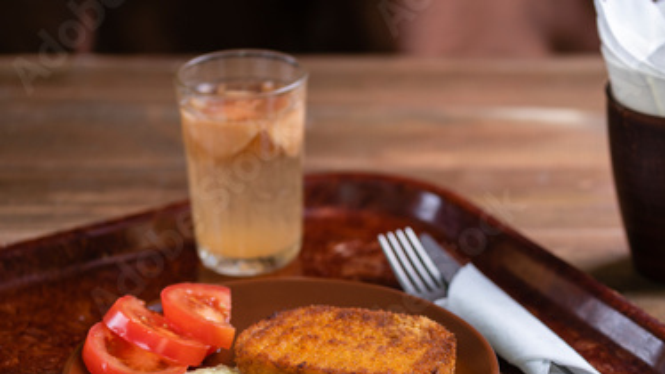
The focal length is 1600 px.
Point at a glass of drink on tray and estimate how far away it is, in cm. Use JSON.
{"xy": [244, 157], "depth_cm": 88.9}
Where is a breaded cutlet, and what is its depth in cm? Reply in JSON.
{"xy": [349, 353], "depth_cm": 75.6}
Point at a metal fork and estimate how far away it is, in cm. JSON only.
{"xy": [436, 289], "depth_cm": 87.3}
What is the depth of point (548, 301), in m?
0.86
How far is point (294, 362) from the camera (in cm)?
75.0
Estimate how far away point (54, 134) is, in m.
1.13
